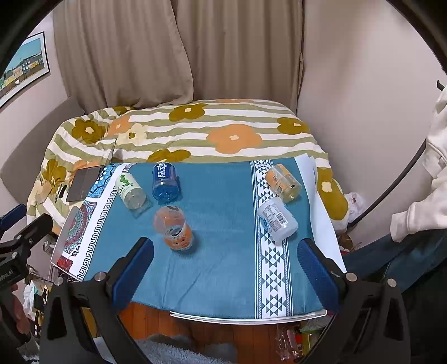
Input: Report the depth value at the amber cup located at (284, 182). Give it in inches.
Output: approximately 14.5 in
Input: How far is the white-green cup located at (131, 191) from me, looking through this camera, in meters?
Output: approximately 0.360 m
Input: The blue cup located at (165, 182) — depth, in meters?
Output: approximately 0.370 m
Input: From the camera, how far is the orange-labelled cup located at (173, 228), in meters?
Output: approximately 0.279 m
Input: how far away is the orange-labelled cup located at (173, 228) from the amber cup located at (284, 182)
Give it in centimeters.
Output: approximately 25.1 cm
